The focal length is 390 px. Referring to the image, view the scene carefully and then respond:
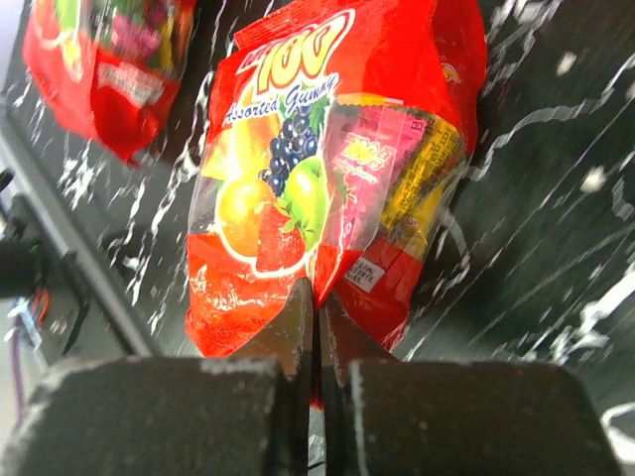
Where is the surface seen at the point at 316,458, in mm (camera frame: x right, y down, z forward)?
(-1, 56, 99)

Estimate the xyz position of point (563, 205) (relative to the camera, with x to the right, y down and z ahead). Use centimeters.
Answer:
(9.8, -1.5, 15.6)

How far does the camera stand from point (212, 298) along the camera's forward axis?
172 mm

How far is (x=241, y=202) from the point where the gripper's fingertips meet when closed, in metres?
0.051

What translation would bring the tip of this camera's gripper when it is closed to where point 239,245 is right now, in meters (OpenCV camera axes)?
(-0.033, -0.018, 0.017)

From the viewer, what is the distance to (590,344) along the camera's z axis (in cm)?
15.0

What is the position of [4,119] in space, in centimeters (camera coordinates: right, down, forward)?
(-41.2, -16.0, 50.0)

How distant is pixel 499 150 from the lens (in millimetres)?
169

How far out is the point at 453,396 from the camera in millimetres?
32

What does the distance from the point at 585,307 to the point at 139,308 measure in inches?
12.21

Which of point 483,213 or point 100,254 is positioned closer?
point 483,213

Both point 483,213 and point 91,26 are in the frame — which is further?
point 91,26

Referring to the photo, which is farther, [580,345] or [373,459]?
[580,345]

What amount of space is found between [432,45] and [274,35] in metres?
0.079

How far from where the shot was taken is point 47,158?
425 mm

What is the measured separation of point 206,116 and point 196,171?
39 millimetres

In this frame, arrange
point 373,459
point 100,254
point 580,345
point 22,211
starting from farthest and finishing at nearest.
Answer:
point 22,211, point 100,254, point 580,345, point 373,459

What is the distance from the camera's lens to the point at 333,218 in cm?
12.5

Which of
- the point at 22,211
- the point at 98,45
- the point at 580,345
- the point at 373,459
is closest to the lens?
the point at 373,459

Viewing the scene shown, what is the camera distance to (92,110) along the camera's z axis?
9.74 inches

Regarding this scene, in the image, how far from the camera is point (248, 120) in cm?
16.7

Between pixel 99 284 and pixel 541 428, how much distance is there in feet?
1.311

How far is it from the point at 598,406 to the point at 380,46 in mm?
157

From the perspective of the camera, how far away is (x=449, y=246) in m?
0.181

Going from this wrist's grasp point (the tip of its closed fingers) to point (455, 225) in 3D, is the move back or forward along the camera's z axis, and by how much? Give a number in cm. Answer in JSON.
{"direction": "forward", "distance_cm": 3.0}

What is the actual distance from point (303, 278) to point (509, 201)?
96 millimetres

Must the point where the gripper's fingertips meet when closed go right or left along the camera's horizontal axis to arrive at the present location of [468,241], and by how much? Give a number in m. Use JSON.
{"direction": "right", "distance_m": 0.069}
